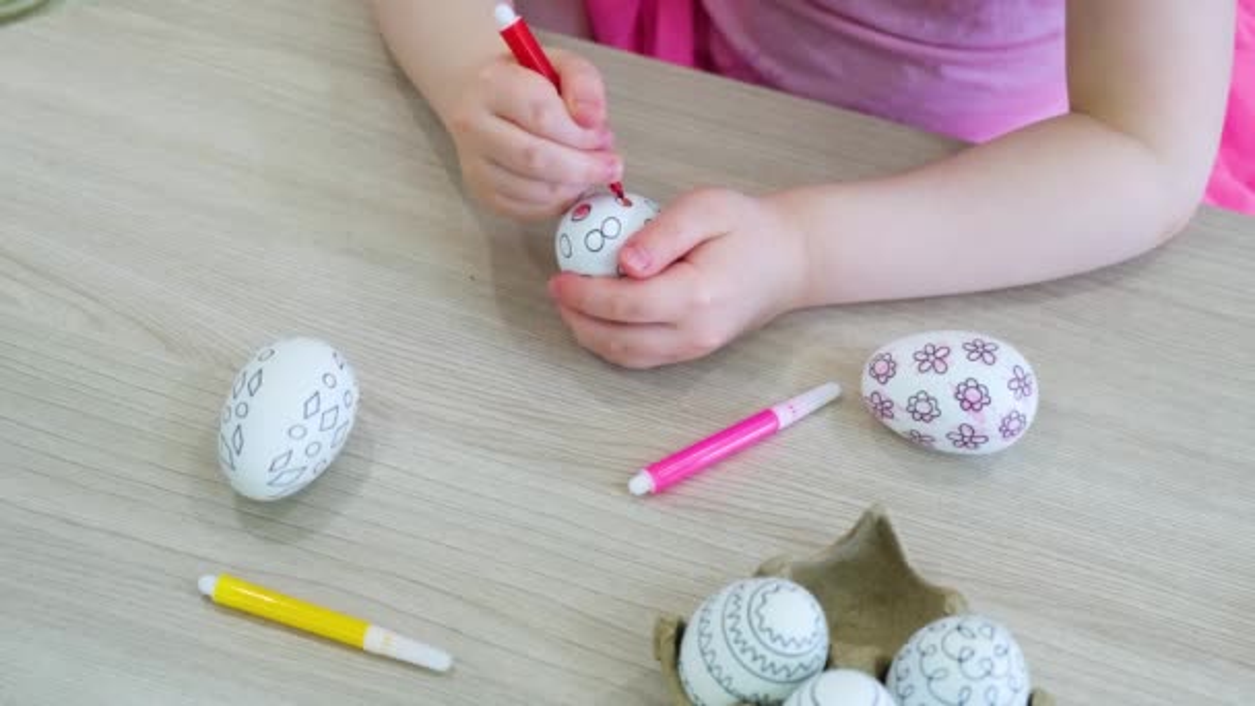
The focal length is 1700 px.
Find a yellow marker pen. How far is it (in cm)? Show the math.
Pixel: (320, 622)
Opposite edges: (197, 583), (453, 663)
Size in pixels = sqrt((453 - 197)^2 + (663 - 583)^2) = 268 px
Real size: about 8.4 cm
Distance = focal length * real size / size in pixels = 1700 * 8.4 / 268 = 53.3 cm
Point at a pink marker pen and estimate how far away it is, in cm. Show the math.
Pixel: (729, 440)
Opposite edges: (630, 490), (839, 387)
Size in pixels = sqrt((839 - 630)^2 + (490 - 387)^2) = 233 px
Real size: about 7.9 cm
Distance = focal length * real size / size in pixels = 1700 * 7.9 / 233 = 57.6 cm
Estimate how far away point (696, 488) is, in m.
0.57
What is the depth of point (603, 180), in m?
0.60
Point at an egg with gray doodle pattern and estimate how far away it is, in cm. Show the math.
Pixel: (285, 418)
Opposite edges: (242, 494), (329, 345)
Size in pixels = sqrt((329 - 242)^2 + (494 - 345)^2) = 173 px
Real size: about 5.6 cm
Distance = focal length * real size / size in pixels = 1700 * 5.6 / 173 = 55.0 cm
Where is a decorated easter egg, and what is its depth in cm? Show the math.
Pixel: (952, 391)
Opposite edges: (863, 378), (1037, 401)
Size in pixels = sqrt((1037 - 863)^2 + (401 - 378)^2) = 176 px
Real size: about 5.9 cm
Distance = focal length * real size / size in pixels = 1700 * 5.9 / 176 = 57.0 cm
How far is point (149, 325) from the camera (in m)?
0.61
